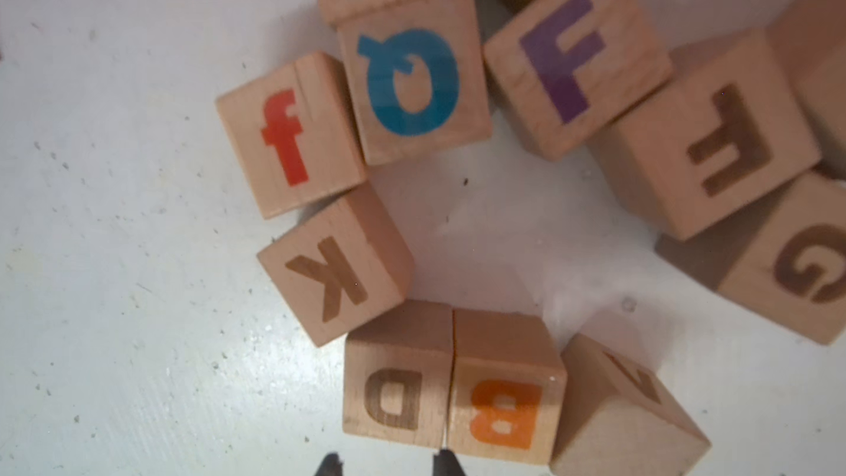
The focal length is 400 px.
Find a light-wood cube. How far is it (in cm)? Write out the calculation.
Position in the image: (715, 141)
Opposite edges: (671, 83), (742, 206)
Size in pixels = √((742 - 671)² + (206 - 83)²) = 142 px
Actual size ≈ 3.0 cm
Depth = focal length × actual size / size in pixels = 400 × 3.0 / 142 = 8.5 cm
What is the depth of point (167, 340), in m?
0.155
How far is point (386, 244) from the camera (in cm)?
11.1
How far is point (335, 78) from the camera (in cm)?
9.5
